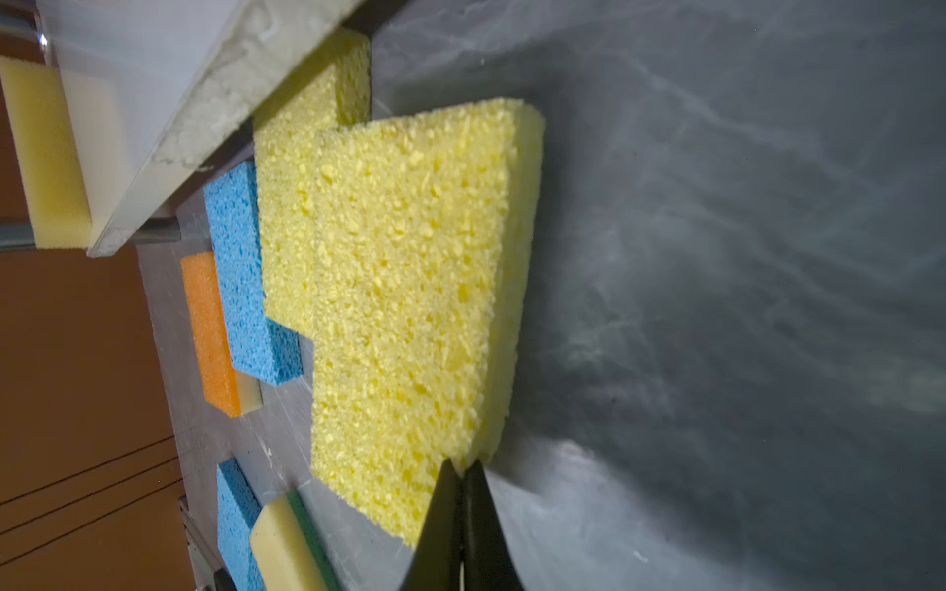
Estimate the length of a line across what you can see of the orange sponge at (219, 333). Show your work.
Real span ~ 11.4 cm
Edge pixels: (204, 252), (236, 416)
Apparent span = sqrt((236 - 204)**2 + (416 - 252)**2) = 167 px
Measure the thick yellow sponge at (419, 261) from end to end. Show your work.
Real span ~ 11.7 cm
Edge pixels: (399, 536), (431, 112)
Apparent span = sqrt((431 - 399)**2 + (536 - 112)**2) = 425 px
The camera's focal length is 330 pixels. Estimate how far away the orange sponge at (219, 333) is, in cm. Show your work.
Distance = focal length * real span / apparent span = 330 * 11.4 / 167 = 22.5 cm
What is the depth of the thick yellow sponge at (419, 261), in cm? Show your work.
Distance = focal length * real span / apparent span = 330 * 11.7 / 425 = 9.1 cm
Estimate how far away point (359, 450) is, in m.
0.11
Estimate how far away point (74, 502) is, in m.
0.48
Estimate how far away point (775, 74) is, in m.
0.06
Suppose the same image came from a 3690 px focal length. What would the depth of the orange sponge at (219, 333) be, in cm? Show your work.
Distance = focal length * real span / apparent span = 3690 * 11.4 / 167 = 251.9 cm
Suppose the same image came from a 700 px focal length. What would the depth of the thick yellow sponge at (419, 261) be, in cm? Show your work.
Distance = focal length * real span / apparent span = 700 * 11.7 / 425 = 19.3 cm
